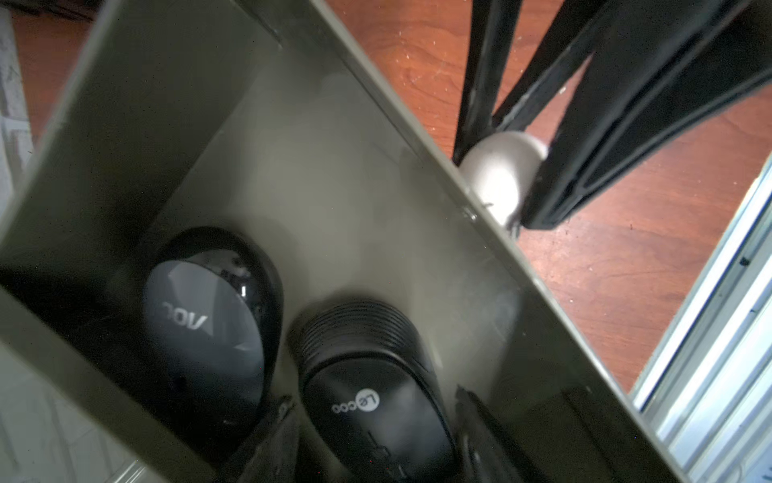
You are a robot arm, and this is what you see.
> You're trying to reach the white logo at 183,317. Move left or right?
left
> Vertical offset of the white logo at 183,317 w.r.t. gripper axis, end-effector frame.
2.0 cm up
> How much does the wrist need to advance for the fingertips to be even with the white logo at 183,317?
1.9 cm
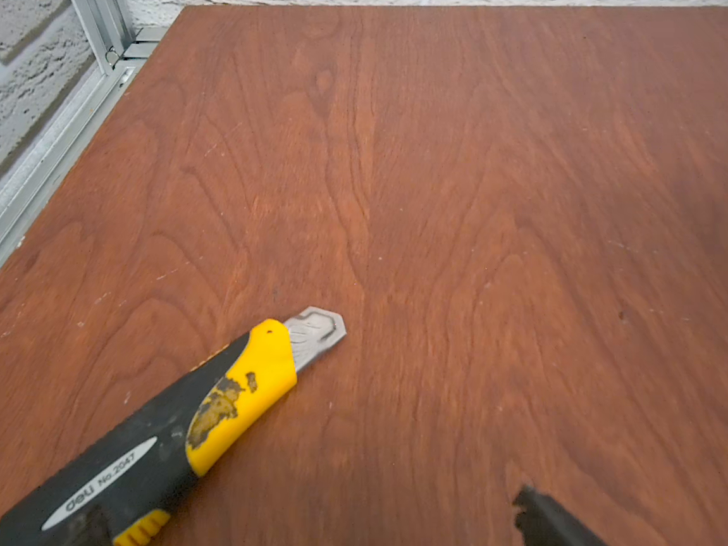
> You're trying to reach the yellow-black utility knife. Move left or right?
left
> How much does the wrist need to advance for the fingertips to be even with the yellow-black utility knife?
3.6 cm
